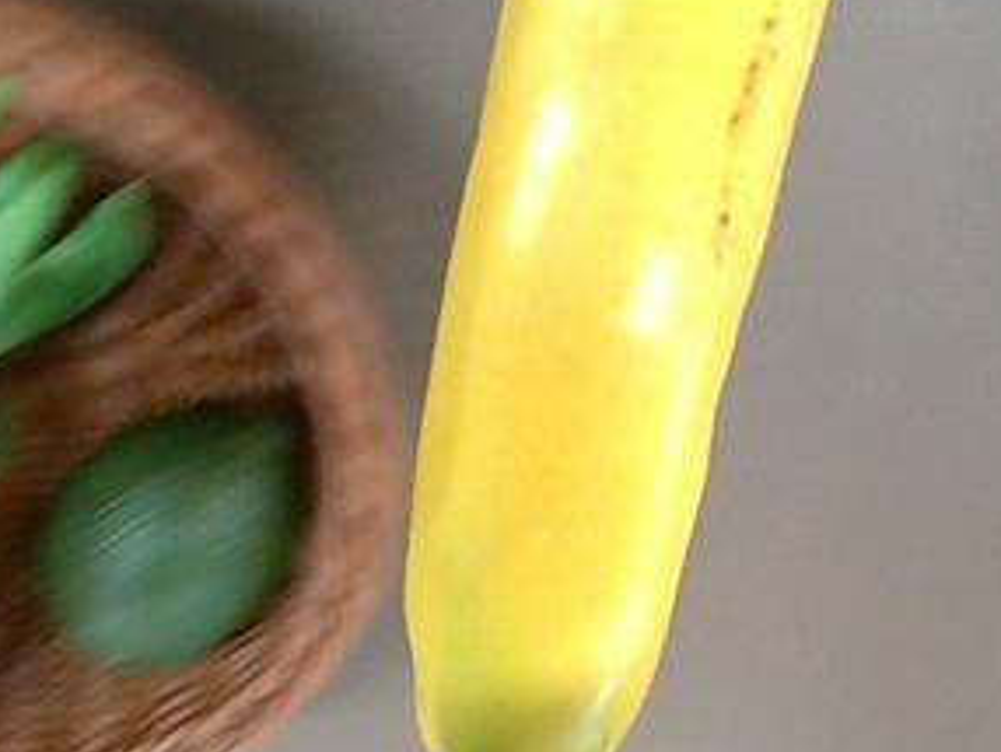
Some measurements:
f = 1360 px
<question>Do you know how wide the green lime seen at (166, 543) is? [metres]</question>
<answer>approximately 0.071 metres</answer>
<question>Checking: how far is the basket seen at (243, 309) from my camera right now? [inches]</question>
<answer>approximately 15.8 inches</answer>
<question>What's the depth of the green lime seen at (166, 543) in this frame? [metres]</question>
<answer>approximately 0.367 metres</answer>
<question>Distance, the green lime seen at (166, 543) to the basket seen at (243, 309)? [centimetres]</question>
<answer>approximately 7.4 centimetres</answer>
